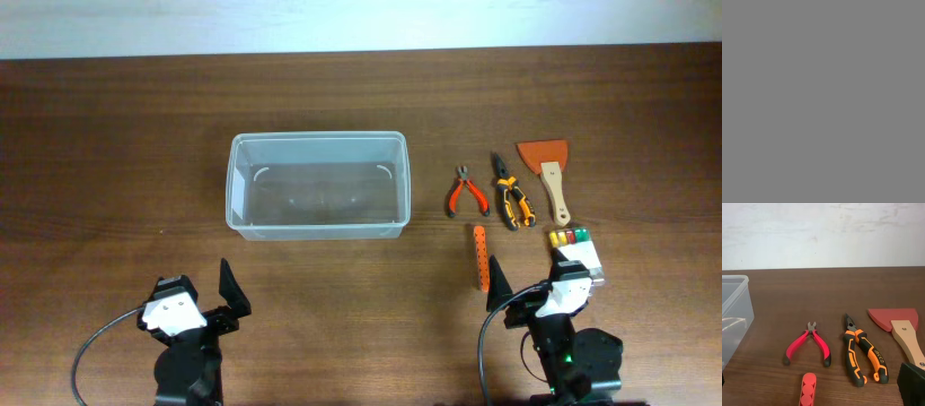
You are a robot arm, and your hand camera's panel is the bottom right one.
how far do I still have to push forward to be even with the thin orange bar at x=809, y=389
About 9.9 centimeters.

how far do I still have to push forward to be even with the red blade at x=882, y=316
About 25.2 centimeters.

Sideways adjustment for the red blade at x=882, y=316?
Something like 14.7 centimeters to the right.

